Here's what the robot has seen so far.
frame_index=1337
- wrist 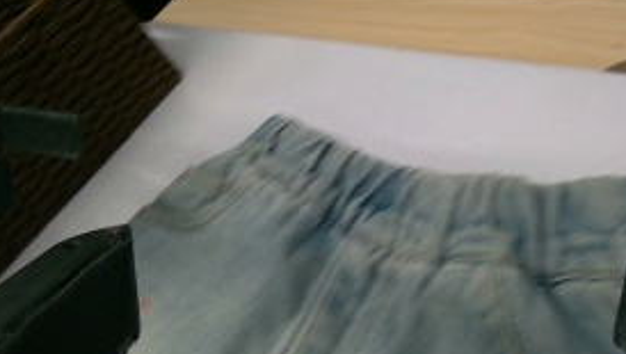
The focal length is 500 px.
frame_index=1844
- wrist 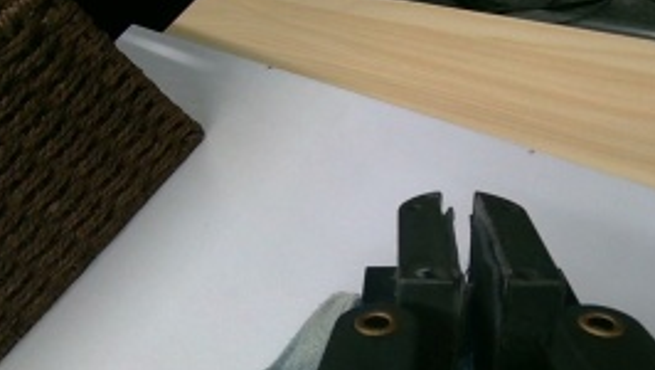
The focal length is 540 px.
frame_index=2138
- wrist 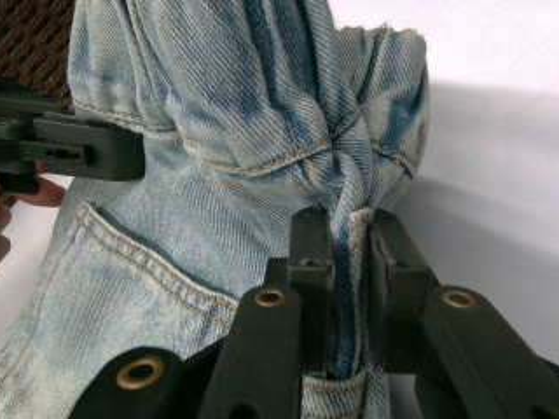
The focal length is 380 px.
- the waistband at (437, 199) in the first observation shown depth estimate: 23 cm
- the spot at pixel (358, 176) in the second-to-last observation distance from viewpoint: 28 cm
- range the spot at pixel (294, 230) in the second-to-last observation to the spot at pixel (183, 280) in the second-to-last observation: 7 cm
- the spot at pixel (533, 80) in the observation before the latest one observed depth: 29 cm
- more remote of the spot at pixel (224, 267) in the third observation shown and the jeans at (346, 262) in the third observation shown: the spot at pixel (224, 267) in the third observation shown
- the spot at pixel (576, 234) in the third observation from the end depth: 19 cm
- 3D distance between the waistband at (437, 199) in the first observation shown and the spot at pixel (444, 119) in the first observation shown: 8 cm
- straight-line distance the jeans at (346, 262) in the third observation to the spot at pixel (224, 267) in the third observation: 5 cm
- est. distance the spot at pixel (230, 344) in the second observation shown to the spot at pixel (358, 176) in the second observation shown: 10 cm
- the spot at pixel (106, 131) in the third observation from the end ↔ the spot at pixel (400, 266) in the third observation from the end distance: 30 cm
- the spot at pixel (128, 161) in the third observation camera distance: 15 cm
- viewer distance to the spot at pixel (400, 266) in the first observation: 23 cm
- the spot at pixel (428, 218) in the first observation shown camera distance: 23 cm
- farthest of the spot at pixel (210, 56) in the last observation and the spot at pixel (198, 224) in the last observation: the spot at pixel (198, 224) in the last observation
